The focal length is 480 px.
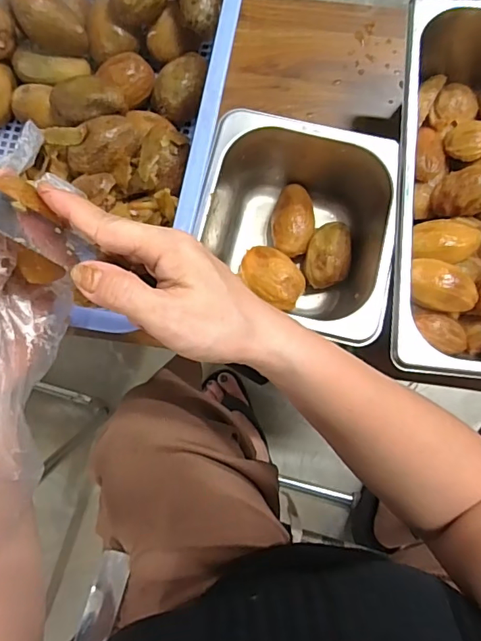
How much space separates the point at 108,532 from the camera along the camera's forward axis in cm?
47.9

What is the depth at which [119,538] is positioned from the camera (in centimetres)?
46.5

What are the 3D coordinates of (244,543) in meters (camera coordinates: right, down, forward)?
(0.004, 0.212, 0.469)

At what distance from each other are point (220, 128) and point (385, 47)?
0.242 m

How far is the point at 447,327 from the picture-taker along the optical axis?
0.417 m

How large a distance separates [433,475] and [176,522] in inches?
9.43

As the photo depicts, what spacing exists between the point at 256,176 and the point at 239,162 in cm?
3.1

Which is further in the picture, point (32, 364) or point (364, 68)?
point (364, 68)

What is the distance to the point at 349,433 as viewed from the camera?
0.294 meters

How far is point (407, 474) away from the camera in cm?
29.8

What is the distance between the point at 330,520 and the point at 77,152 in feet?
2.414

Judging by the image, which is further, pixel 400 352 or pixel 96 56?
pixel 96 56

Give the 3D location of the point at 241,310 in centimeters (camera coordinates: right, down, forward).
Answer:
(0.0, -0.6, 24.9)

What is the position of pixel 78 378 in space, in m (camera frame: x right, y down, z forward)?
(-0.309, 0.109, 0.924)

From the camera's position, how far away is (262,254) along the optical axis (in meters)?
0.435

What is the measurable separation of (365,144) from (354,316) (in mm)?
144

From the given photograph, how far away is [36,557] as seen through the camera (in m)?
0.339

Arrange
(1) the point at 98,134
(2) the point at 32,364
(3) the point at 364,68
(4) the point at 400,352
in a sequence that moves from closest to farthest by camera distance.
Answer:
(2) the point at 32,364
(4) the point at 400,352
(1) the point at 98,134
(3) the point at 364,68

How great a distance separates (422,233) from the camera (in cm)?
41.7

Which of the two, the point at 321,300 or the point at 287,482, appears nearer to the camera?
the point at 321,300

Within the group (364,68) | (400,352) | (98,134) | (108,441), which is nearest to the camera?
(400,352)

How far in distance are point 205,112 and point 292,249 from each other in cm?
14.2

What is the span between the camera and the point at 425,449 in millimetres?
294
